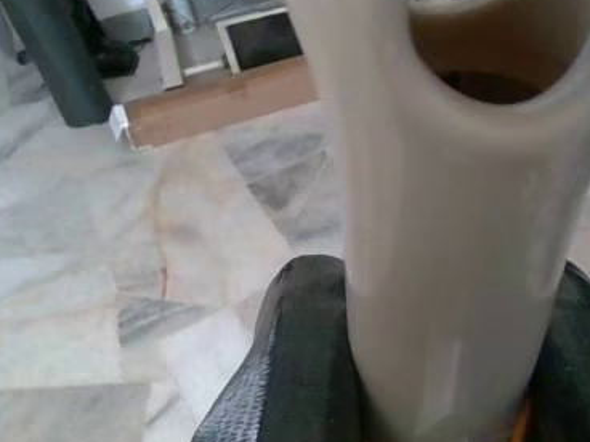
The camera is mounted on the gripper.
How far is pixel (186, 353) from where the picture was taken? Approximately 105.0 centimeters.
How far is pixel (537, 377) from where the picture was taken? Approximately 6.5 centimeters.
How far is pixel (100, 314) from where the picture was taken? Approximately 115.2 centimeters.
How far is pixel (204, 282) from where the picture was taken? Approximately 115.3 centimeters.
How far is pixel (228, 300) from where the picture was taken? Approximately 111.3 centimeters.
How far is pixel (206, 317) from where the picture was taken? Approximately 109.4 centimeters.
